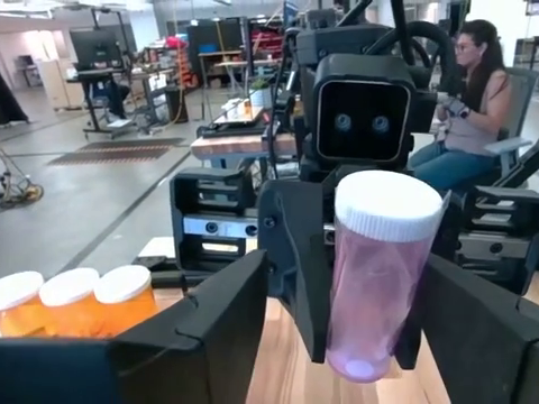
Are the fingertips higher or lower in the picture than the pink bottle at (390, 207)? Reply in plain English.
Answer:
In the picture, the fingertips appear lower than the pink bottle at (390, 207).
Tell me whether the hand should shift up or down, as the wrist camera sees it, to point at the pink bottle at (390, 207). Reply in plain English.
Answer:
That's a move up.
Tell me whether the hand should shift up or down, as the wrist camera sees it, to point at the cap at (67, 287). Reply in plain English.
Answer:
That's a move down.
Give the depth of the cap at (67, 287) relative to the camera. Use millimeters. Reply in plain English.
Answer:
Roughly 311 millimeters from the viewpoint.
